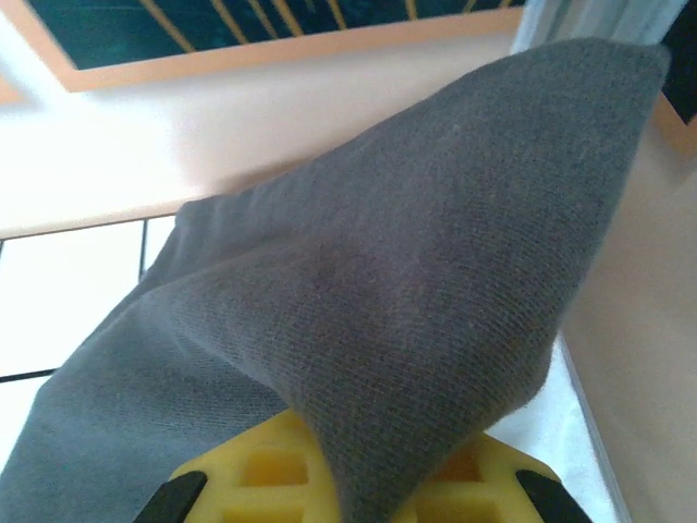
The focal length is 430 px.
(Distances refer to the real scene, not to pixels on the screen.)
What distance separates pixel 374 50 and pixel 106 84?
12.8 centimetres

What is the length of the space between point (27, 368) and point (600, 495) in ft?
1.046

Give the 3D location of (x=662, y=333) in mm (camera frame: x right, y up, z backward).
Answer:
(135, -29, -183)

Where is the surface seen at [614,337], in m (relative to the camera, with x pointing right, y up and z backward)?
(0.133, -0.035, -0.212)

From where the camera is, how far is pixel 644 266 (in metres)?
0.190

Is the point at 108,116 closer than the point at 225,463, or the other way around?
the point at 225,463

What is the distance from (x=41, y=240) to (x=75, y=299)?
5.6 centimetres

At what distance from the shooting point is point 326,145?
0.254 meters

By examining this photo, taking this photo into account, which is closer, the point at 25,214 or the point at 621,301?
the point at 621,301

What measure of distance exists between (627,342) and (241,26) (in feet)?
0.751

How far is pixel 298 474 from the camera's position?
0.069 meters

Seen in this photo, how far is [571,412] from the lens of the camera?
0.225m

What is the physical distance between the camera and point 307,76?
211 millimetres

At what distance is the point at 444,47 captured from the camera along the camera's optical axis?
206 millimetres

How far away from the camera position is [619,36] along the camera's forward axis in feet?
0.570

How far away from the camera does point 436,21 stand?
0.194 m

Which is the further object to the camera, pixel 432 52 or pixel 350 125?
pixel 350 125

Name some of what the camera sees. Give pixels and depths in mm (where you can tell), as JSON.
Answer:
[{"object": "wall", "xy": [98, 142], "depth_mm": 229}, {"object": "dark t-shirt", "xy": [414, 272]}]
